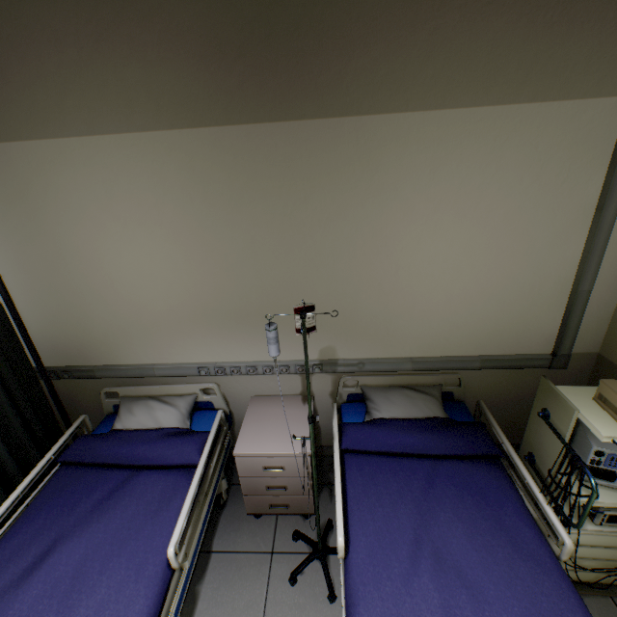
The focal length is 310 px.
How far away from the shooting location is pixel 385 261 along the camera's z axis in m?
2.06

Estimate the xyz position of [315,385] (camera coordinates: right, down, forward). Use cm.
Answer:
(6, 62, 249)

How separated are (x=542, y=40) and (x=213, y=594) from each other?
11.8ft

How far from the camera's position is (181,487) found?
6.07ft

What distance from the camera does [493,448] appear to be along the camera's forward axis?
6.31 ft

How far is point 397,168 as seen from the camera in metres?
1.83

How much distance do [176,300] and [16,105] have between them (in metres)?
1.40

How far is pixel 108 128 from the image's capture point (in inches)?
71.1

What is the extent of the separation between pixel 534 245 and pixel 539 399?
96 cm

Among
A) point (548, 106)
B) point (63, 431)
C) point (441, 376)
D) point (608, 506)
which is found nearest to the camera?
point (608, 506)

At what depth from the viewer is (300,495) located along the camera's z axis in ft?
7.07

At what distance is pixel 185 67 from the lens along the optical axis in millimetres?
1671

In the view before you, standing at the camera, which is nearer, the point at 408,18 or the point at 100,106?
the point at 408,18

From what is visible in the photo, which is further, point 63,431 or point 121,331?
point 63,431

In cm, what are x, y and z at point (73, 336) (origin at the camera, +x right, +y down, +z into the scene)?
(-183, 22, 240)

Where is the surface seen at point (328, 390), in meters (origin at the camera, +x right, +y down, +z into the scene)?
(0.16, 0.67, 2.51)

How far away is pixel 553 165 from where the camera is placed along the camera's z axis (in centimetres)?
178

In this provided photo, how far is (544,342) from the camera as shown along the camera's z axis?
225cm

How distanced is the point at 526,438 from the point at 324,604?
1.57 meters

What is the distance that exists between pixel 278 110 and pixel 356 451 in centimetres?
212

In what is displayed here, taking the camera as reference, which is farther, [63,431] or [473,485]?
[63,431]

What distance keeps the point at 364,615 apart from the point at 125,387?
7.03 feet

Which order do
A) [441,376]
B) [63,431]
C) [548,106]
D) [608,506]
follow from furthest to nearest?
[63,431] > [441,376] > [548,106] > [608,506]
